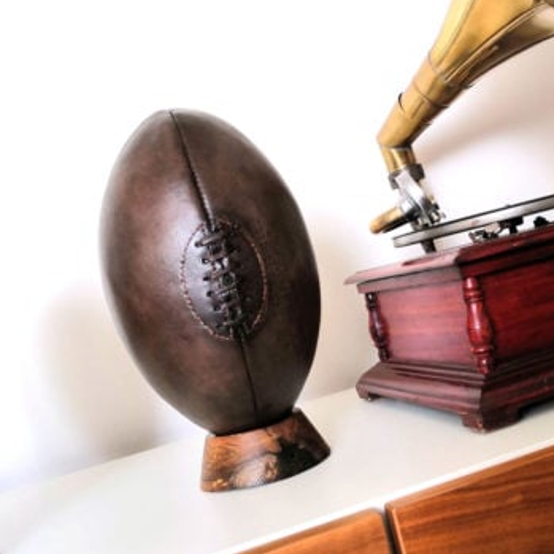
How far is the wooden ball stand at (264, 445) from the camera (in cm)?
67.5
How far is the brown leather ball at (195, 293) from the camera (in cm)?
63.4
